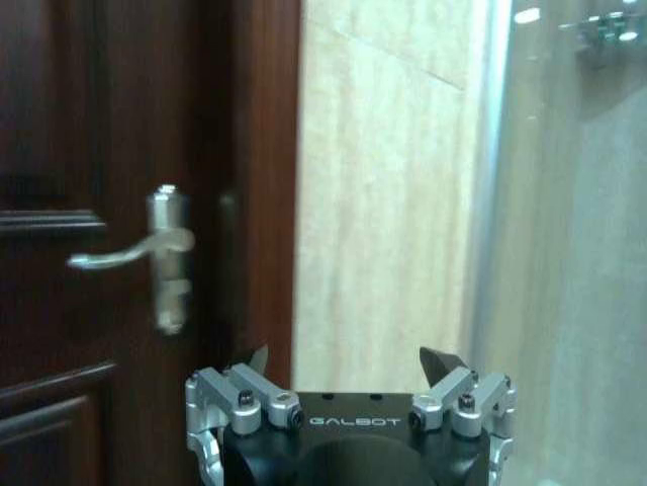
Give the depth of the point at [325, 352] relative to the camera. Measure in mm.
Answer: ~512 millimeters
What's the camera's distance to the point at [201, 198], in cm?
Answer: ~43.8 centimeters
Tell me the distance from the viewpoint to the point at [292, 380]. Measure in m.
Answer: ~0.449 meters
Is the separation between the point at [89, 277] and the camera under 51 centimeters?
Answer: Yes
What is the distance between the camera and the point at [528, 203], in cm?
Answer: ~64.7 centimeters
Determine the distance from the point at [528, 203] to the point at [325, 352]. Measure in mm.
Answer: ~466 millimeters
